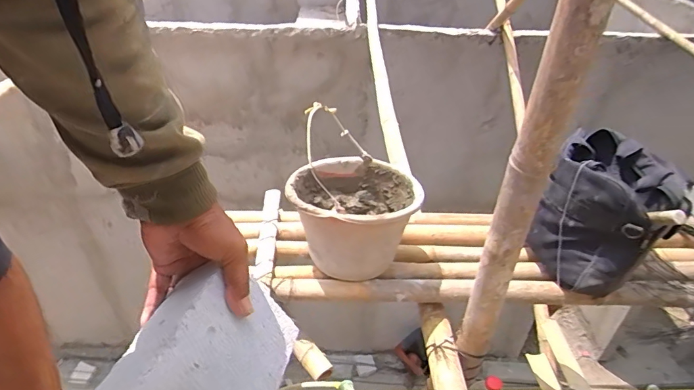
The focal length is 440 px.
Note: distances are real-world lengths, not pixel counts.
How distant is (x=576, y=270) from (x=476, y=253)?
0.720ft

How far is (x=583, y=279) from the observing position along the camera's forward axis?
3.146ft

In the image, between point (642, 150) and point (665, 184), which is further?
point (642, 150)

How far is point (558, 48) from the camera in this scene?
541 millimetres

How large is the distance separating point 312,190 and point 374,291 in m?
0.274

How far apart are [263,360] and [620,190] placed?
2.611 ft

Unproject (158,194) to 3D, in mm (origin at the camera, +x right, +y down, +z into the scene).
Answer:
(-170, 0, 395)

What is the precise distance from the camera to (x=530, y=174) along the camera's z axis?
25.61 inches

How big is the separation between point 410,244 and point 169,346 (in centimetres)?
85.2

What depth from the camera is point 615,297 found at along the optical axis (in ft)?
3.312

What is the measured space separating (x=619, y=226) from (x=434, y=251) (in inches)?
15.95

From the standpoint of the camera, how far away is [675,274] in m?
1.055

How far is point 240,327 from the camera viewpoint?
435 millimetres

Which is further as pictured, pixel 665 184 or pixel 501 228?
pixel 665 184

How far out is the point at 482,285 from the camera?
31.34 inches

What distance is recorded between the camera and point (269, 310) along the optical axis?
0.478m

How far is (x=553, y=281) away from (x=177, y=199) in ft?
2.894

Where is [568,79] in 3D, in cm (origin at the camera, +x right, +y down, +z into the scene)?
(28.9, -15.1, 57.5)

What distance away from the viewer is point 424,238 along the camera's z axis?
1166mm

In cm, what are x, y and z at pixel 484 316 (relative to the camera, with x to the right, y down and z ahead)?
(26.7, 23.5, 85.2)

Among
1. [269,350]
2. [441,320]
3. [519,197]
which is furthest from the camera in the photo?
[441,320]

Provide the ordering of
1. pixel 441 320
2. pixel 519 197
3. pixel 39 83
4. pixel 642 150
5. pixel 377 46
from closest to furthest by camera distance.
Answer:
1. pixel 39 83
2. pixel 519 197
3. pixel 441 320
4. pixel 642 150
5. pixel 377 46

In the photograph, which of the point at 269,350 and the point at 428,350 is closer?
the point at 269,350
